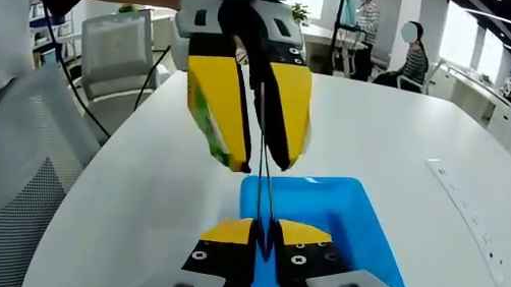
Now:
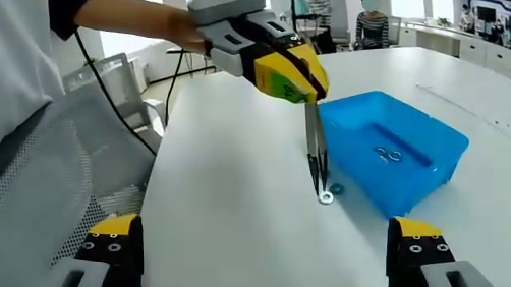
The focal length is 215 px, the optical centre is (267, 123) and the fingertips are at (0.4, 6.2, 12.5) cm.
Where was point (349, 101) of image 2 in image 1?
[310, 185]
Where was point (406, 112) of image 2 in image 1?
[369, 222]
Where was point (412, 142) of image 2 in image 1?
[356, 254]
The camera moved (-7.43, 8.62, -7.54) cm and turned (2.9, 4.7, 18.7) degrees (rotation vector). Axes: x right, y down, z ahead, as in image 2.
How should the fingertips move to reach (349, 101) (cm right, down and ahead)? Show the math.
Same point in image 1: (310, 185)
Lens distortion: small
Without the rotation = (310, 185) rotated by (-2.9, -4.7, -18.7) degrees = (312, 181)
Parallax in y = 181 − 101 = 80 px
Pixels from centre = 181 − 123 = 58 px
Depth = (focal length × move down − pixels from centre × move ahead) ÷ parallax = (215 × 8.62 − 58 × (-7.54)) ÷ 80 = (1853.3 − (-437.32)) ÷ 80 = 2290.62 ÷ 80 = 28.6 cm
Right of the camera ≈ 11.6 cm
Down from the camera ≈ -3.1 cm
Offset = (right, down, depth) − fingertips = (11.6, -3.1, 28.6) − (0.4, 6.2, 12.5) = (11.2, -9.3, 16.1) cm
If I closed now, would that point be between the fingertips? no
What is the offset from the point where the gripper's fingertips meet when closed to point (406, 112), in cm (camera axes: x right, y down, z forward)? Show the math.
Same point in image 1: (369, 222)
Lens distortion: too large to triangulate
Depth by eye ≈ 24.2 cm
Right of the camera ≈ 18.5 cm
Down from the camera ≈ -1.4 cm
Offset = (right, down, depth) − fingertips = (18.5, -1.4, 24.2) − (0.4, 6.2, 12.5) = (18.1, -7.6, 11.7) cm
If I closed now, would that point be between the fingertips? no
